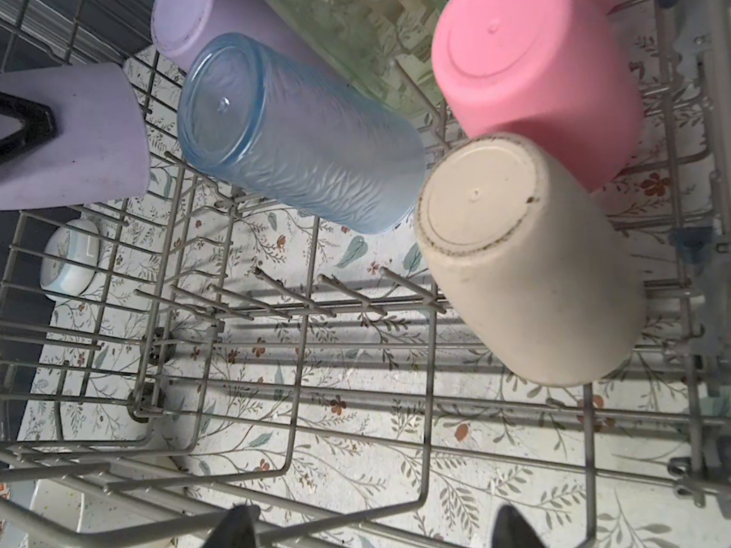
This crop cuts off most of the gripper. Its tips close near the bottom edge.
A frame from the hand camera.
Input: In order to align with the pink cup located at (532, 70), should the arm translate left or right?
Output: right
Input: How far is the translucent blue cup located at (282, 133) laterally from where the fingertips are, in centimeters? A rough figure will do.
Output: left 4 centimeters
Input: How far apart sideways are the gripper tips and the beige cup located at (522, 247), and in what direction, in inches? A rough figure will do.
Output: right 2 inches
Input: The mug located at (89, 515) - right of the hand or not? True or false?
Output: false
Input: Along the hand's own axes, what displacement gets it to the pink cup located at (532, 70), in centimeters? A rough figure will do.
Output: right 6 centimeters, up 7 centimeters and forward 12 centimeters
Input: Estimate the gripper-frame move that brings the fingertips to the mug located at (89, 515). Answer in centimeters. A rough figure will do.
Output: left 21 centimeters, down 23 centimeters and forward 18 centimeters
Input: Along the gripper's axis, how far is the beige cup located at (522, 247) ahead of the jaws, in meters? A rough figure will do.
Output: 0.08 meters
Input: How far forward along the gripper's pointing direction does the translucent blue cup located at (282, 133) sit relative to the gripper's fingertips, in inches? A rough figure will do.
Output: 7 inches
